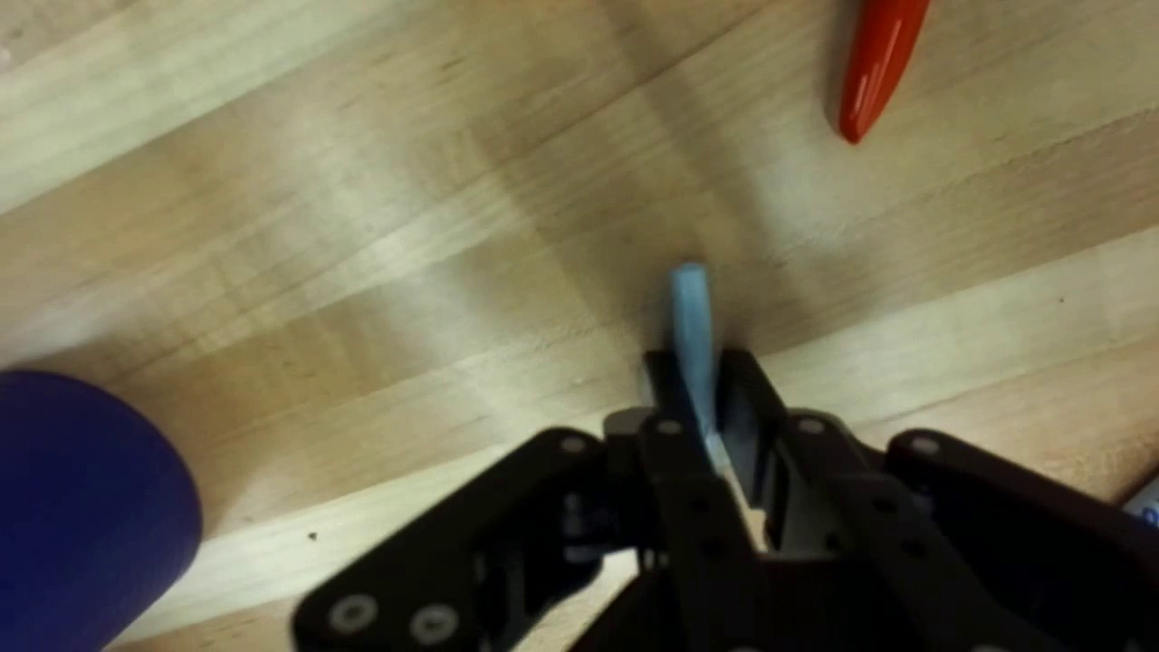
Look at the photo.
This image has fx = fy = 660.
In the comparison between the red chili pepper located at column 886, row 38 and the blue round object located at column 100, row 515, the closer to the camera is the red chili pepper.
